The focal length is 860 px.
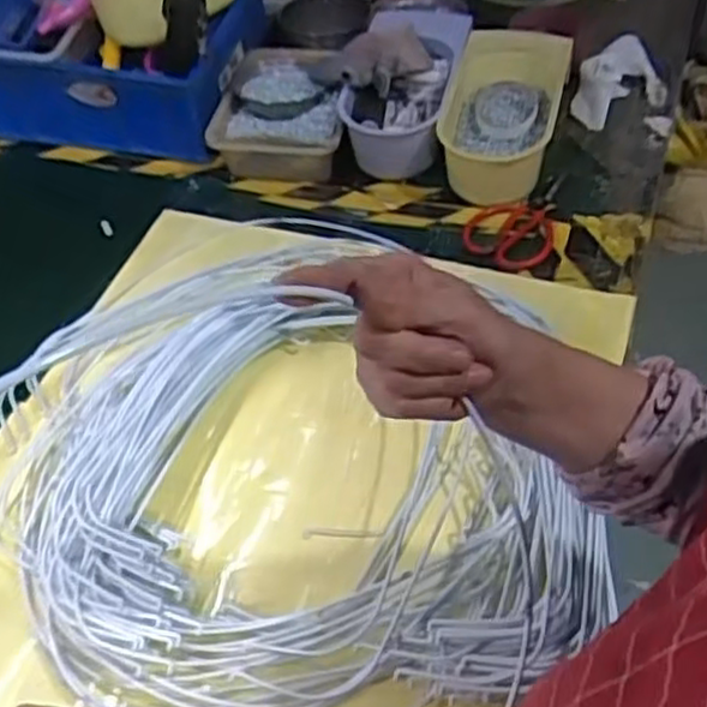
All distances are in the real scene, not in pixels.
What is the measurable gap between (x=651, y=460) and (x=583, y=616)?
262mm

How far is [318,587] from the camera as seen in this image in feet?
2.54

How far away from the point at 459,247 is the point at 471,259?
0.03m

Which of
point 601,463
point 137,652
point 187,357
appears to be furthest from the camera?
point 187,357

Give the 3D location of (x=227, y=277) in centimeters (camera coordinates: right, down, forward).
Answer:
(-13.9, -8.4, 95.9)

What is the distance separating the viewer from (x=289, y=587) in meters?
0.78

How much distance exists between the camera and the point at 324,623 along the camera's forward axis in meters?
0.71

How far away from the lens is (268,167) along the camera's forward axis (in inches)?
44.79

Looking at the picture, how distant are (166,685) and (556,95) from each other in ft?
2.73

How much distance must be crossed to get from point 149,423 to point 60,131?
23.40 inches

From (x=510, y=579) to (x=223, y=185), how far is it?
0.68 m

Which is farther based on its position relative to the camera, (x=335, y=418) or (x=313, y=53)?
(x=313, y=53)

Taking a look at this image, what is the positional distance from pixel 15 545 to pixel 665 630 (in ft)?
2.20

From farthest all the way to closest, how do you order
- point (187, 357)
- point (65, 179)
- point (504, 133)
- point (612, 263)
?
point (65, 179), point (504, 133), point (612, 263), point (187, 357)

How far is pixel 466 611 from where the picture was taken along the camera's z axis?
72.3 cm

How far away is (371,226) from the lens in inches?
42.31

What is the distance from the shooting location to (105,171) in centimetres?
123.7

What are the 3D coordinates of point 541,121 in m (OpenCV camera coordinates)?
(0.243, -0.298, 1.105)

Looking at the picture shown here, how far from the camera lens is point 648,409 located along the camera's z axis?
0.46 metres

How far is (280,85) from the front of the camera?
1181 millimetres

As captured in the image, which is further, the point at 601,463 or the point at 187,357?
the point at 187,357

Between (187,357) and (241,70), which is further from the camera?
(241,70)

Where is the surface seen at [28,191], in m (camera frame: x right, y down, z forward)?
(-0.465, -0.232, 1.252)
